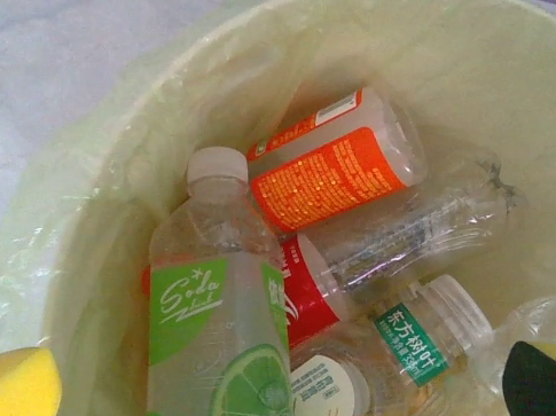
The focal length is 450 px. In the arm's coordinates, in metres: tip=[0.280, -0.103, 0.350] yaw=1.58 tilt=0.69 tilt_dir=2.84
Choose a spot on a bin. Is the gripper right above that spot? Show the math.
Bin: pixel (486, 48)
Where the gripper would land: (224, 329)
Error right in the image ≈ 0.110 m
Error up in the image ≈ 0.119 m
Image right, in the arm's axes = (cos(yaw), sin(yaw)) = (cos(1.58), sin(1.58)) = (-0.009, 1.000)
Image up, in the arm's axes = (-sin(yaw), cos(yaw)) = (-1.000, -0.009)
Move = error right × image right + error up × image up = 0.110 × (-0.009, 1.000) + 0.119 × (-1.000, -0.009) = (-0.120, 0.109) m
Goal = tip + move = (0.280, -0.103) + (-0.120, 0.109) = (0.160, 0.006) m
Length of the move = √((-0.120)² + 0.109²) = 0.162 m
Lined up (within 0.02 m)? 0.162 ≥ 0.02, so no
